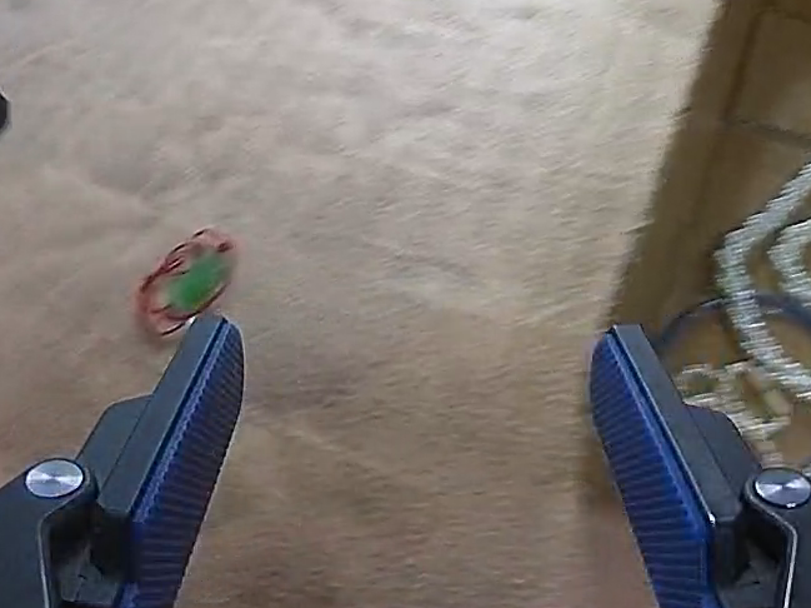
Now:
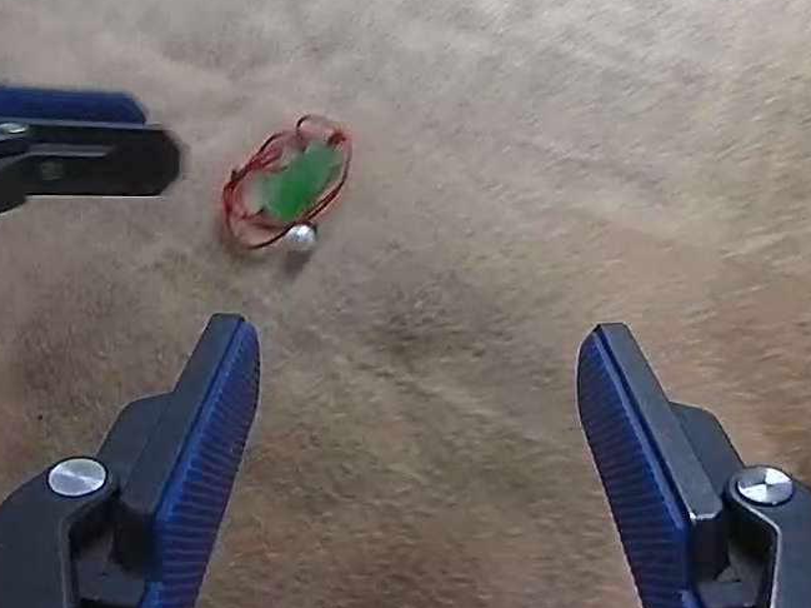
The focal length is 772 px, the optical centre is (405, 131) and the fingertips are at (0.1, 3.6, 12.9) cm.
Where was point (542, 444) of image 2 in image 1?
[375, 471]
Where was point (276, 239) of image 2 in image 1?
[180, 327]
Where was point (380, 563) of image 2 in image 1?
[259, 561]
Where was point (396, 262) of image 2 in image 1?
[267, 340]
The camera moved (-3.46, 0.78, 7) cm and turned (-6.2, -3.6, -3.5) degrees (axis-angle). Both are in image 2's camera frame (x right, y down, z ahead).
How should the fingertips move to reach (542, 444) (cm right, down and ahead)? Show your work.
Same point in image 1: (375, 471)
Lens distortion: too large to triangulate
Estimated depth: about 17.9 cm
Right of the camera: about 3.4 cm
Down from the camera: about 7.8 cm
From the fingertips = (right, down, depth) - fingertips = (3.4, 7.8, 17.9) - (0.1, 3.6, 12.9) = (3.3, 4.2, 5.0) cm
Is that point where the fingertips would close? no
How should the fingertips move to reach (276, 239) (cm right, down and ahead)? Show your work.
Same point in image 1: (180, 327)
Lens distortion: too large to triangulate
Estimated depth: about 23.3 cm
Right of the camera = (x - centre x) * depth / focal length = (276 - 405) * 23.3 / 772 = -3.9 cm
Down from the camera = (y - centre y) * depth / focal length = (239 - 131) * 23.3 / 772 = 3.3 cm
From the fingertips = (right, down, depth) - fingertips = (-3.9, 3.3, 23.3) - (0.1, 3.6, 12.9) = (-4.0, -0.3, 10.4) cm
Is that point where the fingertips would close? no
